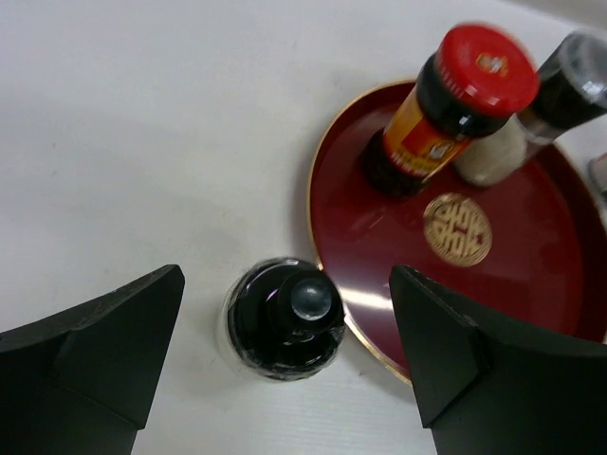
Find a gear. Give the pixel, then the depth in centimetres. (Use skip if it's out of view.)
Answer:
skip
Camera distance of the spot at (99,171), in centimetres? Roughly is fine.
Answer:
28
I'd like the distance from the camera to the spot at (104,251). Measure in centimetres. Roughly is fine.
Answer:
27
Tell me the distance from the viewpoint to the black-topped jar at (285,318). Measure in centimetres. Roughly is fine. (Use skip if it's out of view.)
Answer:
14
